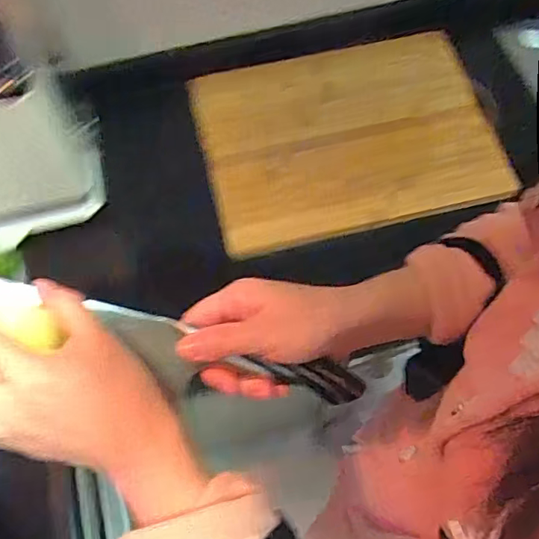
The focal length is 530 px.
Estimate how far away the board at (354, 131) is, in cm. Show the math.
Endpoints: (208, 179), (485, 116)
Physical span ≈ 40.6 cm
Apparent span = √((485 − 208)² + (179 − 116)²) = 284 px
Depth = focal length × physical span / apparent span = 530 × 40.6 / 284 = 75.8 cm
